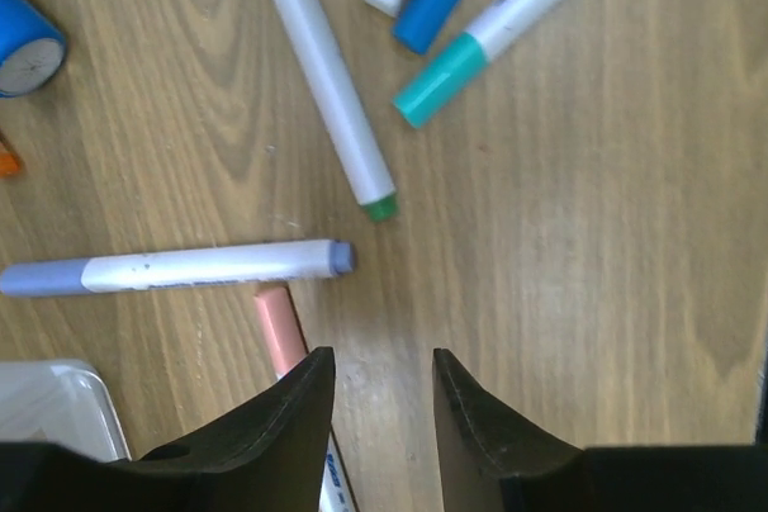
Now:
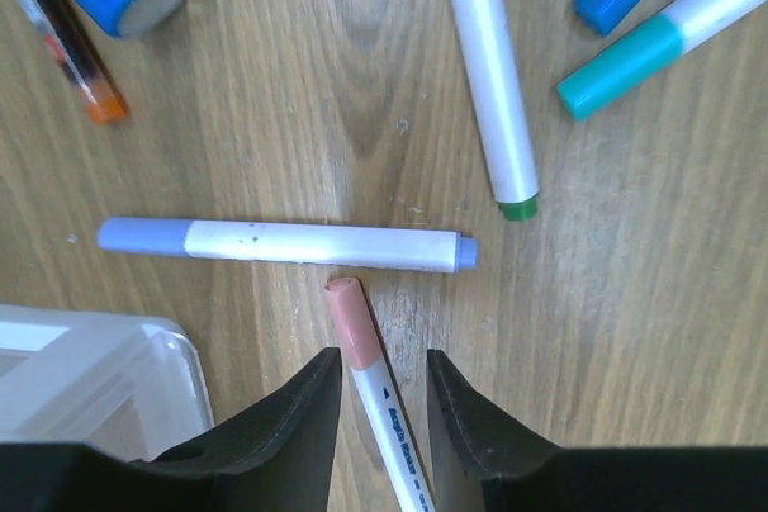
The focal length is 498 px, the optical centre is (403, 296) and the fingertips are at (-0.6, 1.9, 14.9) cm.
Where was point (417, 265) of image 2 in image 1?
[299, 273]
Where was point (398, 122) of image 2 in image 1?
[265, 147]
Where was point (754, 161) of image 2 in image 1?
[575, 146]
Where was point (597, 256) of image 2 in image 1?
[462, 246]
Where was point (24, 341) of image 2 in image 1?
out of view
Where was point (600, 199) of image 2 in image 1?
[451, 193]
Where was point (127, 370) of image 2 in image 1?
[31, 406]
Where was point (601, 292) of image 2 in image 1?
[473, 279]
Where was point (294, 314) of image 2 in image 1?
[198, 339]
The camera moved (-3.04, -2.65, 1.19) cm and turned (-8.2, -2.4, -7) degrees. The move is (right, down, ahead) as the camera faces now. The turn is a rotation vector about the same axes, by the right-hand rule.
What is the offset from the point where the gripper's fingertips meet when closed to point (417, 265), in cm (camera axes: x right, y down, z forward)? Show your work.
In image 1: (299, 273)
Lens distortion: small
Corrected for the turn = (299, 273) rotated by (8.2, 2.4, 7) degrees = (327, 190)
Parallax in x = 327 - 417 = -90 px
Pixels from centre = 327 - 403 = -76 px
Depth = (focal length · move right - pixels from centre · move ahead) / parallax = (498 · (-3.04) - (-76) · 1.19) / (-90) = (-1513.92 - (-90.44)) / (-90) = -1423.48 / (-90) = 15.8 cm
Right of the camera = (x - centre x) · depth / focal length = (417 - 403) · 15.8 / 498 = 0.4 cm
Down from the camera = (y - centre y) · depth / focal length = (265 - 296) · 15.8 / 498 = -1.0 cm
From the fingertips = (right, down, depth) - fingertips = (0.4, -1.0, 15.8) - (-0.6, 1.9, 14.9) = (1.0, -2.9, 0.9) cm
Between the fingers? no
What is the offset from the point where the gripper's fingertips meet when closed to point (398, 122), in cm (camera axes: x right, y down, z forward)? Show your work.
In image 1: (265, 147)
Lens distortion: small
Corrected for the turn = (265, 147) rotated by (8.2, 2.4, 7) degrees = (304, 52)
Parallax in x = 304 - 398 = -94 px
Pixels from centre = 304 - 403 = -99 px
Depth = (focal length · move right - pixels from centre · move ahead) / parallax = (498 · (-3.04) - (-99) · 1.19) / (-94) = (-1513.92 - (-117.81)) / (-94) = -1396.11 / (-94) = 14.9 cm
Right of the camera = (x - centre x) · depth / focal length = (398 - 403) · 14.9 / 498 = -0.1 cm
Down from the camera = (y - centre y) · depth / focal length = (122 - 296) · 14.9 / 498 = -5.2 cm
From the fingertips = (right, down, depth) - fingertips = (-0.1, -5.2, 14.9) - (-0.6, 1.9, 14.9) = (0.5, -7.1, 0.0) cm
Between the fingers? no
